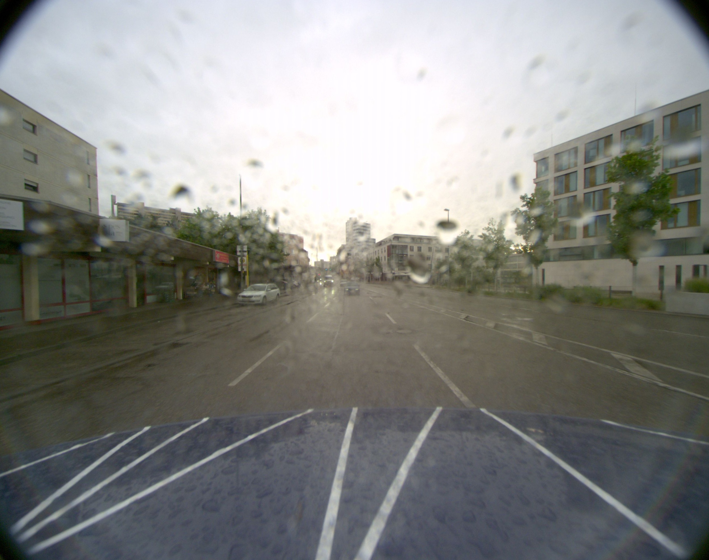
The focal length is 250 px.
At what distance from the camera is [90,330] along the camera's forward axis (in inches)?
326

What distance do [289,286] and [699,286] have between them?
38.4 metres

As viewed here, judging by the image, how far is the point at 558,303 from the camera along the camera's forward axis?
13648 mm

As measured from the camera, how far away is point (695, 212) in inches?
1023

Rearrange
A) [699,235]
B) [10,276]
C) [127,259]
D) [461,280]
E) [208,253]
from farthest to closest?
[461,280] → [699,235] → [208,253] → [127,259] → [10,276]

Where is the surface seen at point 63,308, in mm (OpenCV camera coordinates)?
(-11956, 1055, 10180)

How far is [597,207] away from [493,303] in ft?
100

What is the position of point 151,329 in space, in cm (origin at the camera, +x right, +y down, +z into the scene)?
(-754, 173, 919)

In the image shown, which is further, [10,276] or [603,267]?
[603,267]

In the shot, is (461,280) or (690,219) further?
(461,280)

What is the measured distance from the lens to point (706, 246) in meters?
31.0

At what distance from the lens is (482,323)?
881 cm

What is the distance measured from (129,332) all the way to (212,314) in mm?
4419

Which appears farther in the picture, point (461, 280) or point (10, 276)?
point (461, 280)

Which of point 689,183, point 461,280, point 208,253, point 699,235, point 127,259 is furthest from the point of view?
point 461,280

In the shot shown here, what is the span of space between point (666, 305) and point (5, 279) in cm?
2344

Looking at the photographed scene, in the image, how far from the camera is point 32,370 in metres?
5.16

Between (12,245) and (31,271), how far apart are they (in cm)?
99

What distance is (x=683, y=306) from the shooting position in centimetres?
897

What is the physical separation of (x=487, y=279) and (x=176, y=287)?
56388 millimetres

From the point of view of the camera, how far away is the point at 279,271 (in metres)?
50.5

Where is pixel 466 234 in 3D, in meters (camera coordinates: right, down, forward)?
(11.75, -5.16, 26.49)

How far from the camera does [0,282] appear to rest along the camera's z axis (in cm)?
812
